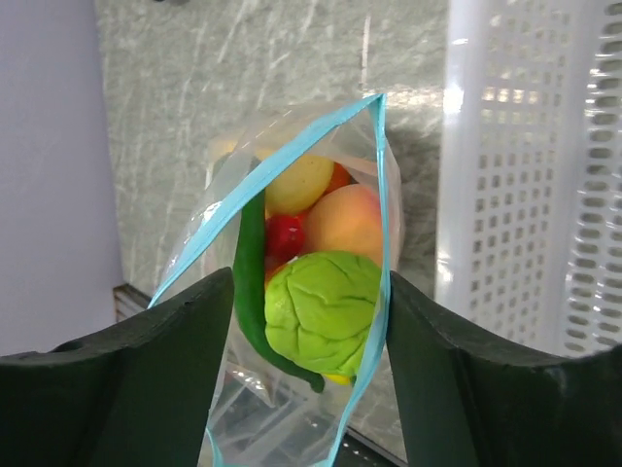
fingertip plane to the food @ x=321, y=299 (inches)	0.6
